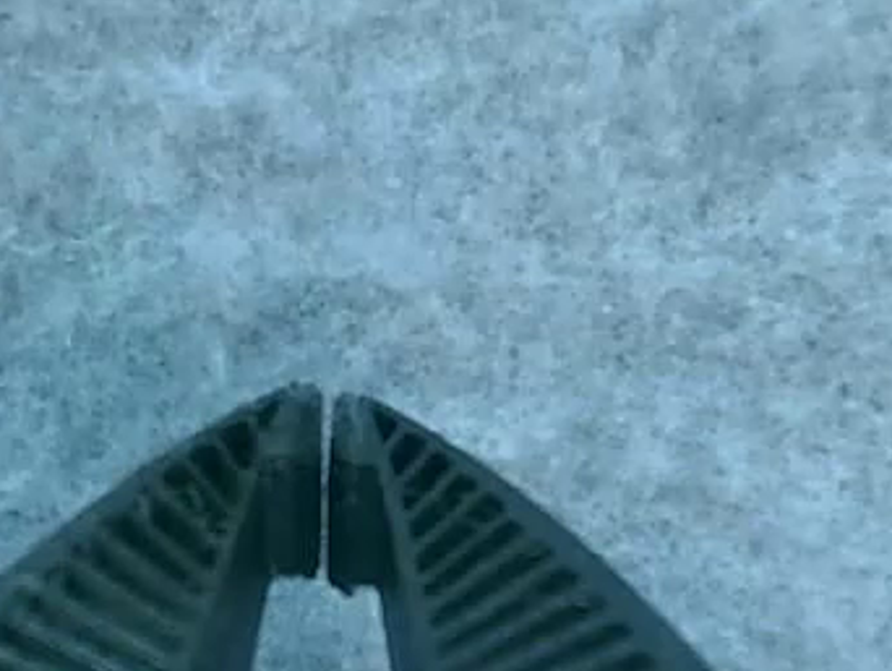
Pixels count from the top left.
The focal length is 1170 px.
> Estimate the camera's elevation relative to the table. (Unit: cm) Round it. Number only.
14
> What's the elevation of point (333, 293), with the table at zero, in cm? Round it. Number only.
0
